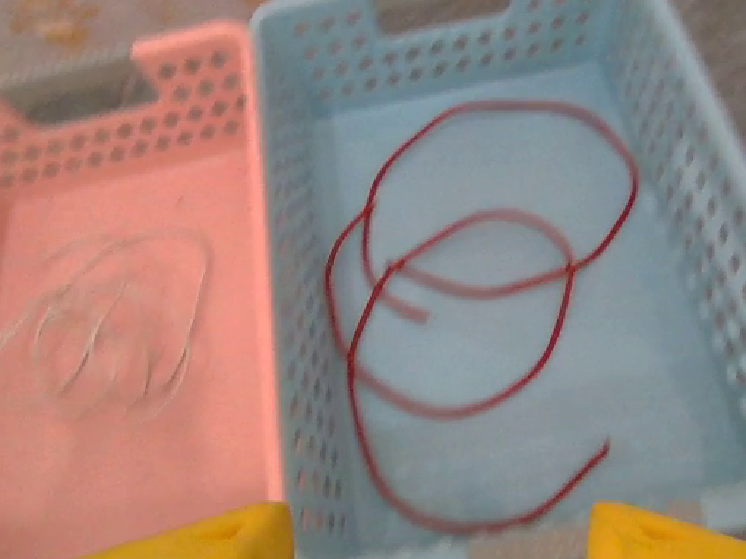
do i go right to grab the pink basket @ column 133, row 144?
No
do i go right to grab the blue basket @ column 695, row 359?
Yes
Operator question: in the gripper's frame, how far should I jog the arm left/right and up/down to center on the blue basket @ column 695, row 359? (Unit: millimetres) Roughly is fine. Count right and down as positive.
(129, 75)
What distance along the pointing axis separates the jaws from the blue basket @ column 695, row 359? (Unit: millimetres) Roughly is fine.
182
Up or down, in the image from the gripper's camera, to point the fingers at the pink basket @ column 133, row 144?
up
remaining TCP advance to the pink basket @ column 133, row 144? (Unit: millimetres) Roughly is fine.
291
